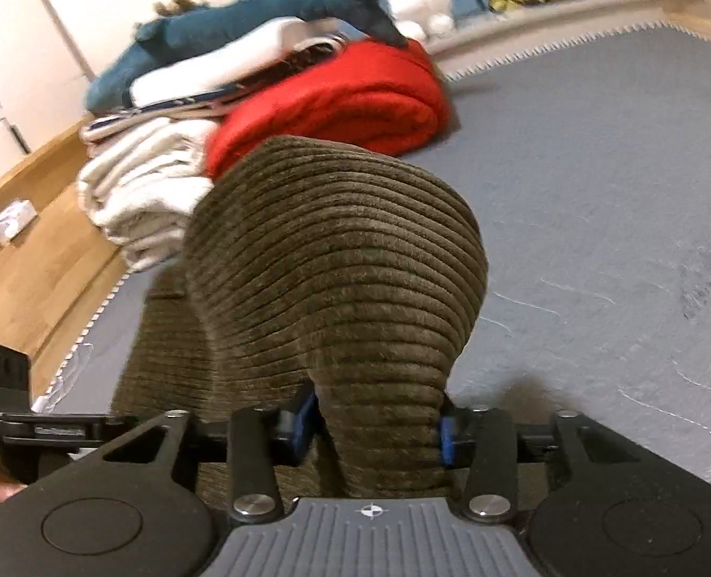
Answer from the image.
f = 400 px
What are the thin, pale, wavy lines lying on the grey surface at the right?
Loose threads
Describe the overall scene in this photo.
A black and grey gripper holds up a piece of ribbed, dark brown fabric over a flat grey surface with a black-and-white stitched edge. Behind it is a pile of folded textiles in several colours, next to a wooden frame. A few loose pale threads lie on the grey surface.
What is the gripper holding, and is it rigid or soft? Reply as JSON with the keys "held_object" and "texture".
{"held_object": "dark brown ribbed fabric", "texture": "soft"}
distance from camera to the point at (249, 18)? No need to be exact.
Close to 898 millimetres.
how about pixel (647, 237), is it farther than 500 millimetres from the camera
Answer yes or no.
No
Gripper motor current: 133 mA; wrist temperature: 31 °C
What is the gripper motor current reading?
The gripper motor current is 133 mA.
Please tell me the depth of the sheet at (643, 204) as seen from the camera. No need to be exact.
Maybe 395 millimetres.
